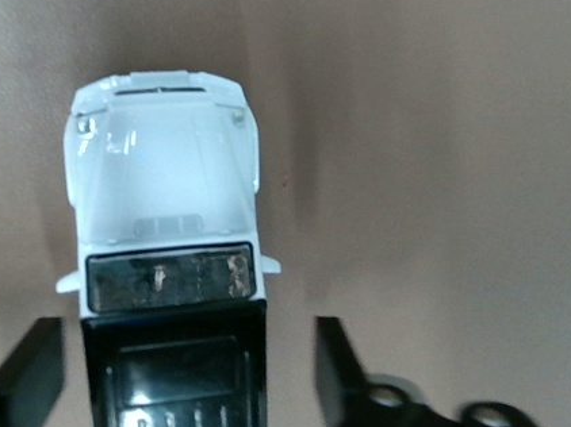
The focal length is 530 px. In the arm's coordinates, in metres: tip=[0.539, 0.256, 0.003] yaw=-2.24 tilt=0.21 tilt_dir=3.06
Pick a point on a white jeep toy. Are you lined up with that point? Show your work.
White jeep toy: pixel (168, 254)
Spot straight below the gripper: (189, 334)
Error right in the image ≈ -0.006 m
Error up in the image ≈ 0.043 m
Image right, in the arm's axes = (cos(yaw), sin(yaw)) = (cos(-2.24), sin(-2.24)) = (-0.620, -0.784)
Image up, in the arm's axes = (-sin(yaw), cos(yaw)) = (0.784, -0.620)
Move = error right × image right + error up × image up = -0.006 × (-0.620, -0.784) + 0.043 × (0.784, -0.620) = (0.037, -0.022) m
Goal = tip + move = (0.539, 0.256) + (0.037, -0.022) = (0.576, 0.234) m
Distance to move = √(0.037² + (-0.022)²) = 0.043 m
Lined up (within 0.02 m)? 0.043 ≥ 0.02, so no
